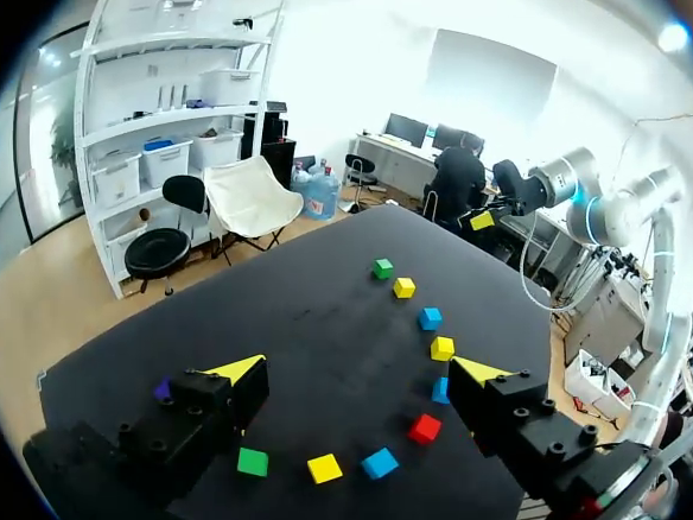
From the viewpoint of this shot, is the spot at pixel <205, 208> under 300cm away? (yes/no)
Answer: Yes.
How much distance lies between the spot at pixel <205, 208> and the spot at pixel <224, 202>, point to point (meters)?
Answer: 0.181m.
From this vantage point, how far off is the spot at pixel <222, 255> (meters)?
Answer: 1.609m.
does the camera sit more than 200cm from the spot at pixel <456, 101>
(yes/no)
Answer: Yes.
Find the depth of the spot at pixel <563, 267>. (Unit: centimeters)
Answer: 208.5cm.
